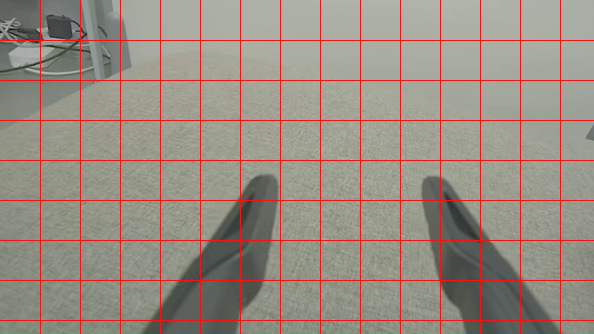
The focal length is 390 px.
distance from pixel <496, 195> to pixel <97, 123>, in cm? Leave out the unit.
30.1

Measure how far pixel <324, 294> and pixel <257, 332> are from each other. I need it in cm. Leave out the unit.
3.5

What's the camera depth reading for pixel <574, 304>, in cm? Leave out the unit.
18.7

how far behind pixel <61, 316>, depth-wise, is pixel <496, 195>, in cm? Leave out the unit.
7.8

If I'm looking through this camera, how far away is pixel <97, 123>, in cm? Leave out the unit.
31.5

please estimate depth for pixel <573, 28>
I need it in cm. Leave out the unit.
55.0

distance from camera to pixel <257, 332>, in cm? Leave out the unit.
17.6

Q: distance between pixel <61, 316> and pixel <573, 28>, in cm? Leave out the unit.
71.5

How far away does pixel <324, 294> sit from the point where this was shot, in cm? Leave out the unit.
19.0

